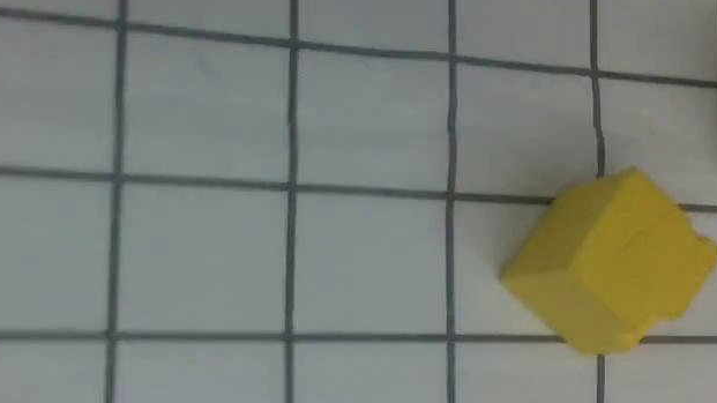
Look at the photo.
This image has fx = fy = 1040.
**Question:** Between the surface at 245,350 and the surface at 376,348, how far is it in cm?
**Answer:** They're about 3.7cm apart.

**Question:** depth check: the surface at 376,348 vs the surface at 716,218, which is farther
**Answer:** The surface at 716,218.

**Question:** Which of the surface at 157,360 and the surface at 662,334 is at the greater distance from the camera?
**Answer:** The surface at 662,334 is more distant.

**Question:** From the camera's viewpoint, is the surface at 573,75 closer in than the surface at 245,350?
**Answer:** no

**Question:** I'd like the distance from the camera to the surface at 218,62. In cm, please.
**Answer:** Close to 28.3cm.

